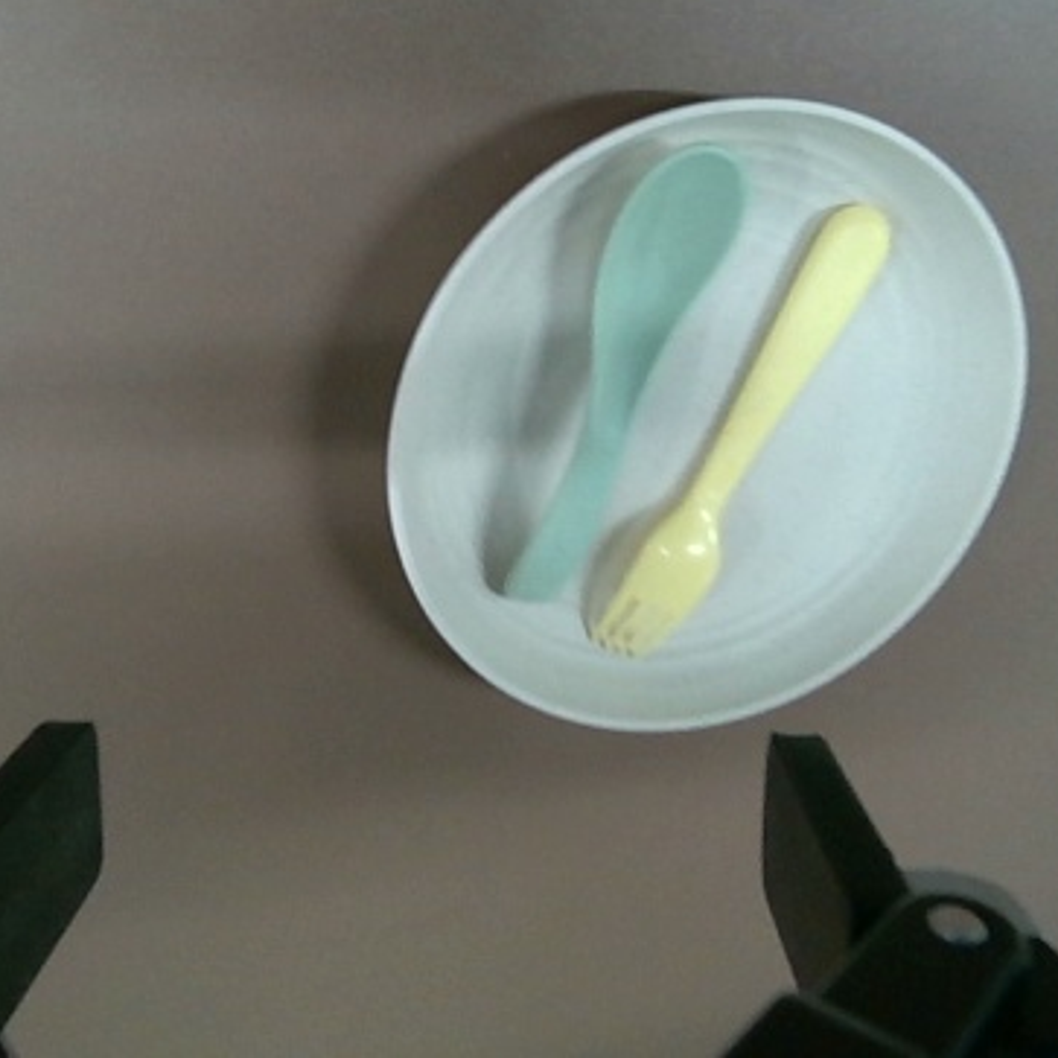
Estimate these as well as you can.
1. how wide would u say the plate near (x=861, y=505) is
That'd be about 20.0 centimetres.
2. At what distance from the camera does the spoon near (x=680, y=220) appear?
The depth is 31.3 centimetres.
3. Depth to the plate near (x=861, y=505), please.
Close to 38.1 centimetres.
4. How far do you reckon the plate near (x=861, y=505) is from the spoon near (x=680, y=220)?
Estimated: 13.1 centimetres.
